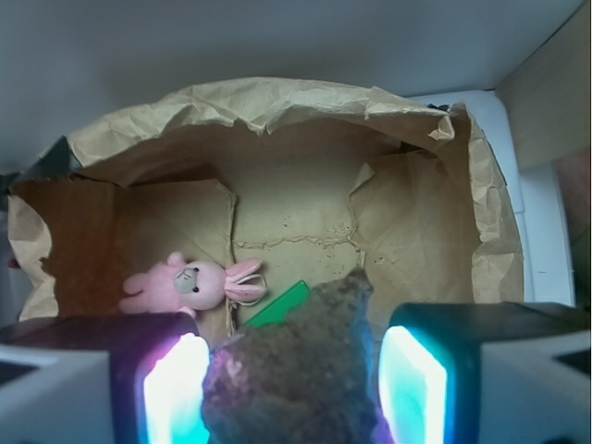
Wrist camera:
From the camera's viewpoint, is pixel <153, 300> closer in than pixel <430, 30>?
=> No
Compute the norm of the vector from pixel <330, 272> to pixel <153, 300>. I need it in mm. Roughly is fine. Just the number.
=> 143
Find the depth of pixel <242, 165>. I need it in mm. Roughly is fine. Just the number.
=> 269
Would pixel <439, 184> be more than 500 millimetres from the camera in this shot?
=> No
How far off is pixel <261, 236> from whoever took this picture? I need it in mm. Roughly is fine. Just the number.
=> 261
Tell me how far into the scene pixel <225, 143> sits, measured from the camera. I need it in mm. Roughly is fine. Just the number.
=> 252
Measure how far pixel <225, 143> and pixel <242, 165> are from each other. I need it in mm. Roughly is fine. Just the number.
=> 26
